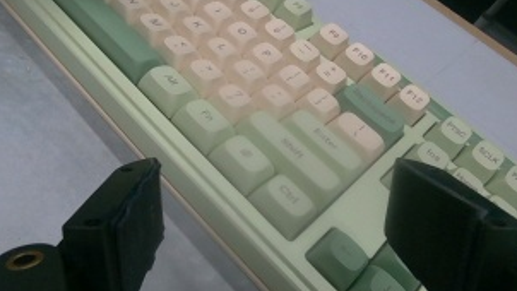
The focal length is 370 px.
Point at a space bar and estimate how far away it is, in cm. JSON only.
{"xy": [117, 38], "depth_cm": 16.6}
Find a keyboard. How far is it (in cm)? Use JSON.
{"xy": [274, 115], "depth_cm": 16.9}
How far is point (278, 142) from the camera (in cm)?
15.4
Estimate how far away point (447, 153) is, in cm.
18.7
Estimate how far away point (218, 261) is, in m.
0.15
